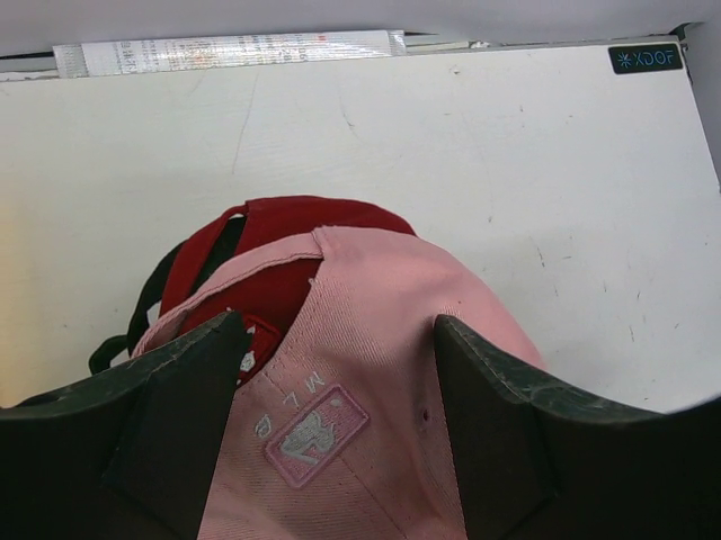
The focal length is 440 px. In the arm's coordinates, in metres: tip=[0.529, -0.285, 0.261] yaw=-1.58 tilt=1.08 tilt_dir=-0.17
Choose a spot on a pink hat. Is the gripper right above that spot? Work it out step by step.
Pink hat: at (336, 449)
Spot straight below the gripper: (336, 324)
Error right in the picture ≈ 0.001 m
Error up in the picture ≈ -0.041 m
Picture right, in the arm's axes = (cos(yaw), sin(yaw)) = (cos(-1.58), sin(-1.58)) = (-0.009, -1.000)
Picture up, in the arm's axes = (-sin(yaw), cos(yaw)) = (1.000, -0.009)
Move = error right × picture right + error up × picture up = 0.001 × (-0.009, -1.000) + (-0.041) × (1.000, -0.009) = (-0.041, -0.001) m
New position = tip + move = (0.529, -0.285) + (-0.041, -0.001) = (0.488, -0.286) m
Length of the move = √((-0.041)² + (-0.001)²) = 0.041 m
Lined up (within 0.02 m)? 0.041 ≥ 0.02, so no
